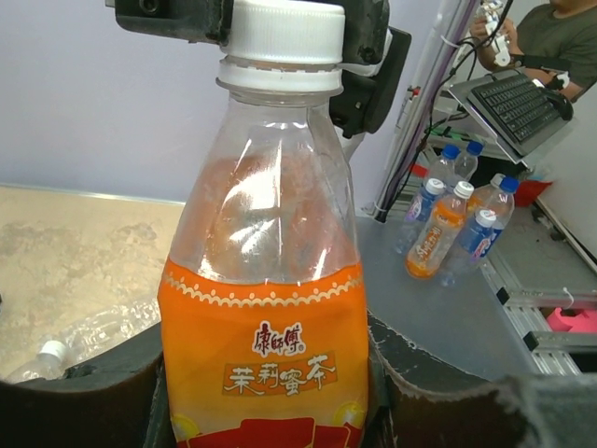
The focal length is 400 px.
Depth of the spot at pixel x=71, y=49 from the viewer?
27 in
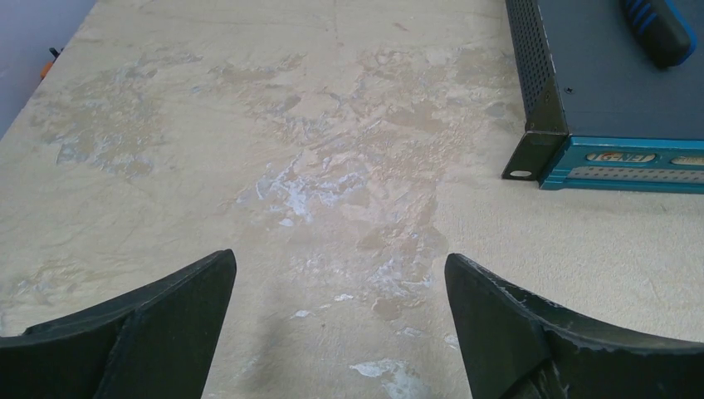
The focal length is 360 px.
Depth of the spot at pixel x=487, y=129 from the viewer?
9 in
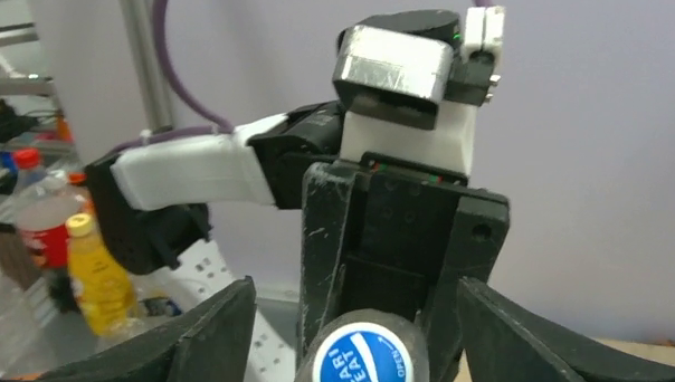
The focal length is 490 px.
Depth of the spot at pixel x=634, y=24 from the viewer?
21 in
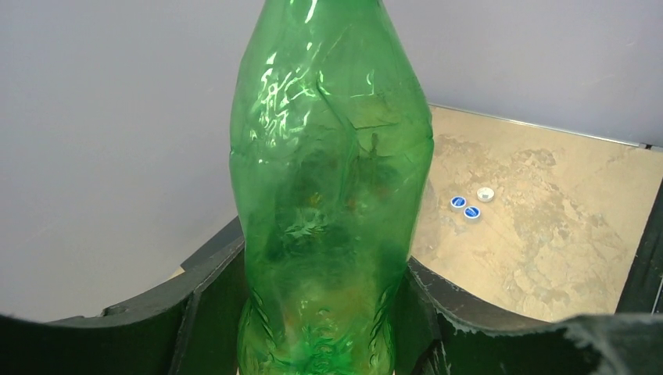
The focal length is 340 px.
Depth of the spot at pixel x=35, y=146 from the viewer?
20 in
